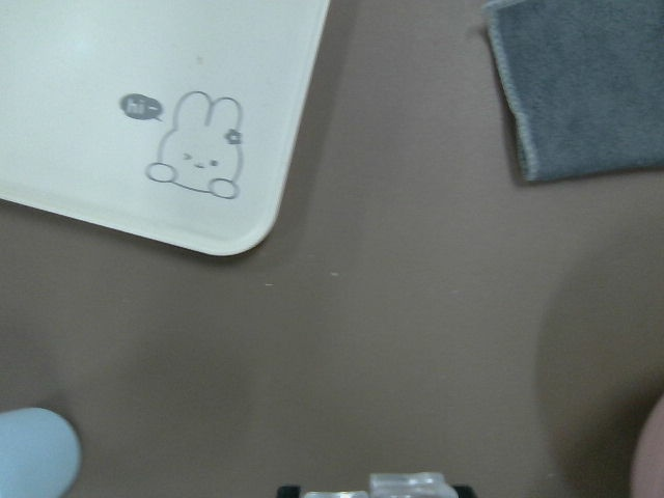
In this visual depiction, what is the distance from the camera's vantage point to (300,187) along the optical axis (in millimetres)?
302

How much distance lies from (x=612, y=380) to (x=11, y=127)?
41.0 centimetres

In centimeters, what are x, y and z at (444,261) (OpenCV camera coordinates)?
(6.9, 0.9, 29.6)

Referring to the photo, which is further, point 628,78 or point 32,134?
point 32,134

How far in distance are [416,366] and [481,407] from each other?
0.150 feet

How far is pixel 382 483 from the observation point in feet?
0.559

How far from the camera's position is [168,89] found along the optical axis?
1.011ft

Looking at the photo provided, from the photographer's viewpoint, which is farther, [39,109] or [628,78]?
[39,109]

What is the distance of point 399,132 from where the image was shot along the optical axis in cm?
30.1

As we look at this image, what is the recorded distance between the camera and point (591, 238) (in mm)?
292

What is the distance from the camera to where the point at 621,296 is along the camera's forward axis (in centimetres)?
28.9

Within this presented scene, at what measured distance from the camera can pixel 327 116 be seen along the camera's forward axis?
30.3 centimetres

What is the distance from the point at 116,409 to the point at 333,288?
156 mm

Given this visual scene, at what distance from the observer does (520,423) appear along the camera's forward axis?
28.8 centimetres

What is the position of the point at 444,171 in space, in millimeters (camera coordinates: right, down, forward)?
(69, -47, 298)

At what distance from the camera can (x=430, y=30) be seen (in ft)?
0.992

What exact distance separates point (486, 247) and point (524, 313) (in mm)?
46

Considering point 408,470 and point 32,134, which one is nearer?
point 408,470

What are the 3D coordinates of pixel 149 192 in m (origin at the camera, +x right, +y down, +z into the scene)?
(-0.117, -0.035, 0.305)

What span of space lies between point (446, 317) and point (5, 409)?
285mm

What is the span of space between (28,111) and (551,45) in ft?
1.095
